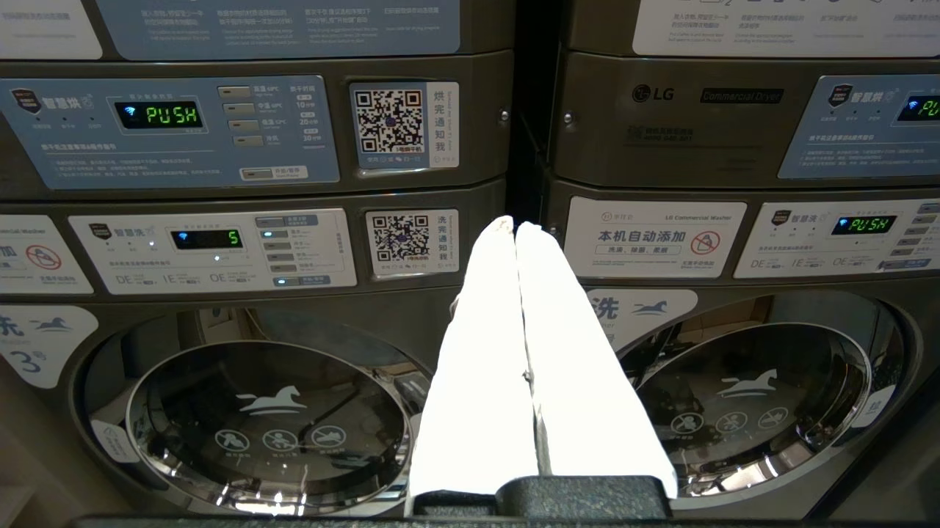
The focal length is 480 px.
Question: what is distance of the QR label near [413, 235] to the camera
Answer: Maybe 547 millimeters.

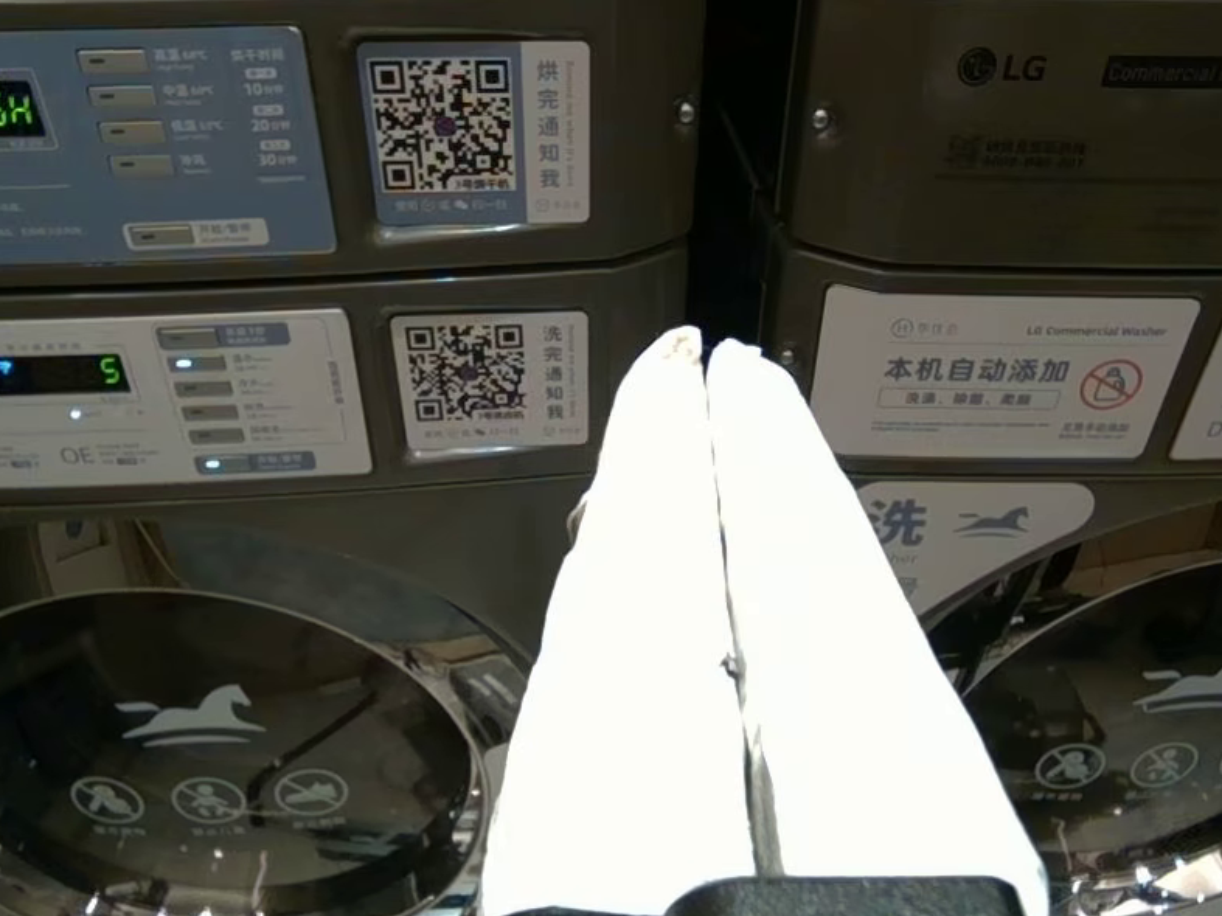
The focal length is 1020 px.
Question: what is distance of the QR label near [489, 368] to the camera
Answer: Maybe 546 millimeters.

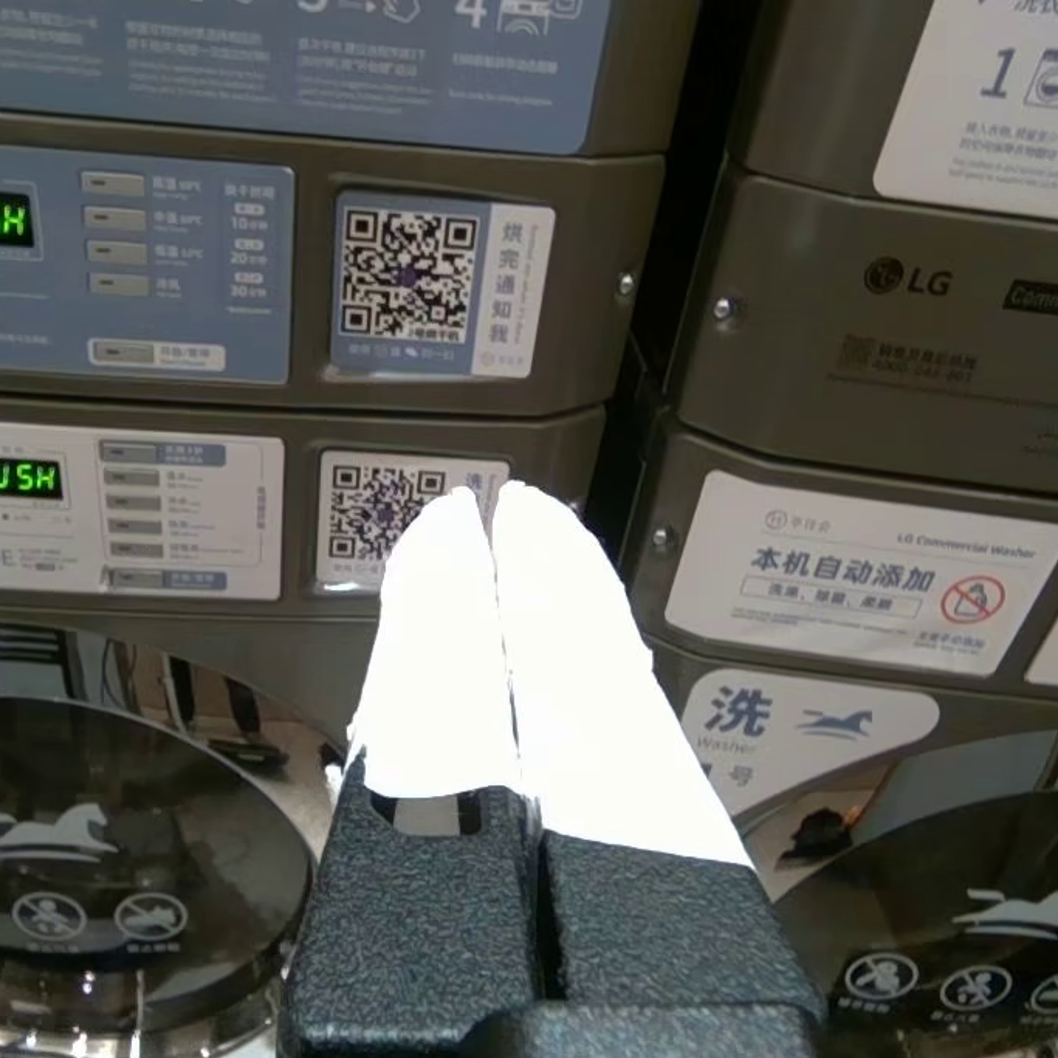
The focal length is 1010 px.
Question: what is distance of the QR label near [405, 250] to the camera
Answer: Maybe 473 millimeters.

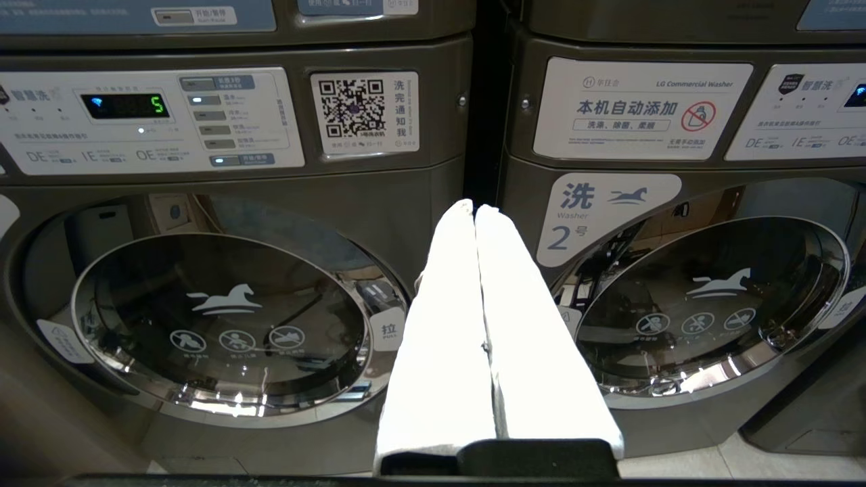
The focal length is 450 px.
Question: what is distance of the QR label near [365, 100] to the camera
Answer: Maybe 436 millimeters.

